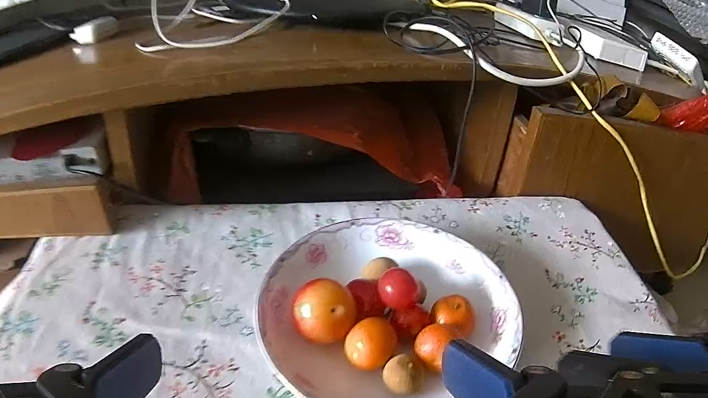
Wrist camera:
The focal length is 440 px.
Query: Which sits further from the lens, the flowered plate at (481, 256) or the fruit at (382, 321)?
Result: the flowered plate
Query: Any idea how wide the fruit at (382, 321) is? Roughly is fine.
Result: about 35 millimetres
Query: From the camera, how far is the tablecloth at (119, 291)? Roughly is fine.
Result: about 332 millimetres
